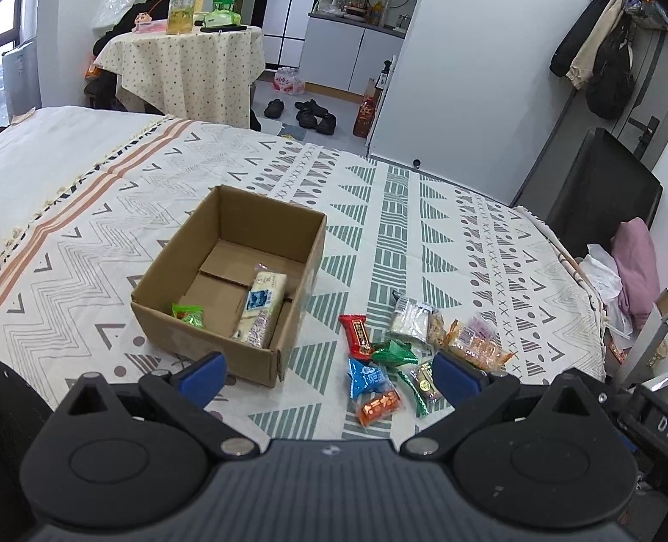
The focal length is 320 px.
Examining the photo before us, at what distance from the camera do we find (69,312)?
0.987 ft

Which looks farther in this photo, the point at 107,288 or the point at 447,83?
the point at 447,83

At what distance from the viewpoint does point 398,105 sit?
4.829 feet

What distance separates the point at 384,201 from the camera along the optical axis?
0.62 m

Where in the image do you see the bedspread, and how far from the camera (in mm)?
[418, 234], 567 mm

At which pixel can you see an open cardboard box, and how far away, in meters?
[194, 272], 0.373 meters

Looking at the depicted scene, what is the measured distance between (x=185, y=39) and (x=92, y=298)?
30.23 inches

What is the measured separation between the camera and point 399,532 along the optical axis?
3.6 centimetres

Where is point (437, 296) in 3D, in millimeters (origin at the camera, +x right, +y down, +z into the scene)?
(159, 38, 467)

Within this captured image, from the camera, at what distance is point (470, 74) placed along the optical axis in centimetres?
123.7

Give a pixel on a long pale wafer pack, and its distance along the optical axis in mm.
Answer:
(261,308), 336 mm

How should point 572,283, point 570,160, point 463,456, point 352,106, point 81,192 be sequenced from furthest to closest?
point 352,106 → point 570,160 → point 572,283 → point 81,192 → point 463,456

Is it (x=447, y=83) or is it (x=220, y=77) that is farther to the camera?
(x=447, y=83)

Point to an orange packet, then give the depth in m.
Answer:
[380, 405], 0.307 m

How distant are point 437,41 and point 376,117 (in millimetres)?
613

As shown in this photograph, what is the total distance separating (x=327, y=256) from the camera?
471 millimetres

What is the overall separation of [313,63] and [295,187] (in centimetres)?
240.1

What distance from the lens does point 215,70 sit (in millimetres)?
756

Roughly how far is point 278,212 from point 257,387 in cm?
20.9

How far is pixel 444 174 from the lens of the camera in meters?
1.67

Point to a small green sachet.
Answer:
(189, 314)

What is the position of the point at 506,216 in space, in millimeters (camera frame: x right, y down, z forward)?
(436, -140, 701)

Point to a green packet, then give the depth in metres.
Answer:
(395,352), 0.333 metres
